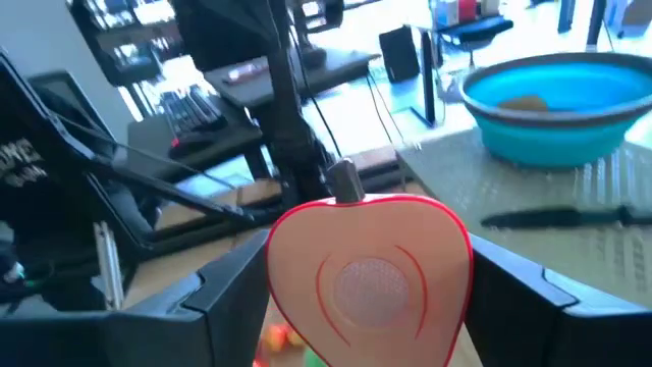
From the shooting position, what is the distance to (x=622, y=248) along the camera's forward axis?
26.0 cm

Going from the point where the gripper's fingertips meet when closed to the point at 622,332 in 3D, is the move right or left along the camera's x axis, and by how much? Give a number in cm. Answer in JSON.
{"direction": "right", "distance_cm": 3.2}

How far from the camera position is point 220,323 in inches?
2.51

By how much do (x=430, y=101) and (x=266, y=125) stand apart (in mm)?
2065

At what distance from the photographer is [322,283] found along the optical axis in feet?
0.29

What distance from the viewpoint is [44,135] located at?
0.48m

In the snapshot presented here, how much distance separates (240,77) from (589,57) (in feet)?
3.08

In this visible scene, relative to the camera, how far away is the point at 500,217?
0.31m

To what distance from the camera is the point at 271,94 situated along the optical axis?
34.11 inches

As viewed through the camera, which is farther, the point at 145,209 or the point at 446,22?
the point at 446,22

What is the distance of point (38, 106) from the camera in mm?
462

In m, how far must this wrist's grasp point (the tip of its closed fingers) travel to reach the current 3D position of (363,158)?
0.68

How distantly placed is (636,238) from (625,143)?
15.0cm

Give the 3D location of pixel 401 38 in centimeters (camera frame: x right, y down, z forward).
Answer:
(70.9, -148.5, 335.5)

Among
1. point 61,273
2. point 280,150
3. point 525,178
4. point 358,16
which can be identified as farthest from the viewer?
point 358,16

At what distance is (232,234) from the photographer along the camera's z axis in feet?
2.09

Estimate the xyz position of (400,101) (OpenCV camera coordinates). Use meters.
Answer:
(0.657, -0.788, 3.166)

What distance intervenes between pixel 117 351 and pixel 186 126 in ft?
3.38

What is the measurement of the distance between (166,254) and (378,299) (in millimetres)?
647

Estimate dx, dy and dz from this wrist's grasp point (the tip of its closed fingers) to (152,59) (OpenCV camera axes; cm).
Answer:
(-13.2, -10.2, 11.1)

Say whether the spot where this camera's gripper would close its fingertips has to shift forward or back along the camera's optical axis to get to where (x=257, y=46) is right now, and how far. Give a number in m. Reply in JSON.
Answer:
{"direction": "forward", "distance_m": 0.080}

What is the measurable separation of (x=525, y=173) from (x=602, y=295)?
33.6 centimetres

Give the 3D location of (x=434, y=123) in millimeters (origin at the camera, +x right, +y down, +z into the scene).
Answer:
(819, -478, 2641)

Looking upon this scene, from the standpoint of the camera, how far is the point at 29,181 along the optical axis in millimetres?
523

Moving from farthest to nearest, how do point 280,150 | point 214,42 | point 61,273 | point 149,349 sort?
point 61,273 → point 280,150 → point 214,42 → point 149,349

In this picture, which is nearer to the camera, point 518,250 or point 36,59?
point 518,250

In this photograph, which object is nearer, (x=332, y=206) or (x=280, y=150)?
(x=332, y=206)
